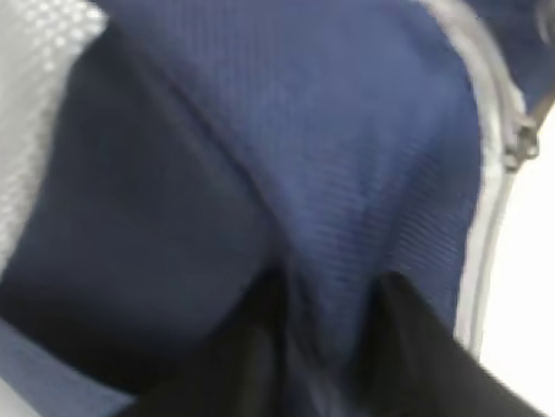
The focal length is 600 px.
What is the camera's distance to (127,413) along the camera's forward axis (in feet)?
0.252

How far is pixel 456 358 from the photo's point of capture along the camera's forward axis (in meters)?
0.090

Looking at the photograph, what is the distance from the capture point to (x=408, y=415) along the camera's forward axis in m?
0.092

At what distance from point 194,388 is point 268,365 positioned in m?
0.020

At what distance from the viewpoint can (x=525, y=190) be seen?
38.9cm

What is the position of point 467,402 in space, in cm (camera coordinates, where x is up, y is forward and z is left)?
(-2.5, 7.7, -2.4)

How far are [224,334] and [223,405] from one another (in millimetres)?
22

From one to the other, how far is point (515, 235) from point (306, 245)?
0.301m

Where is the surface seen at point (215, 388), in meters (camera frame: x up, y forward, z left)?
(-0.024, 0.083, 0.008)

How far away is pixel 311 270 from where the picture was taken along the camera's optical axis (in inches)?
4.10

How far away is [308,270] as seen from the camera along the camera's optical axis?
10.4 cm

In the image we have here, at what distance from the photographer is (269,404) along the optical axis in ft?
0.347

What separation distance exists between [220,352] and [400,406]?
30 mm

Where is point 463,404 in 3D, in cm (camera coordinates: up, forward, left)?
(-2.5, 7.7, -2.4)

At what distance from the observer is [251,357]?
93 millimetres

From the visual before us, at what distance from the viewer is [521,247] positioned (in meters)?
0.366
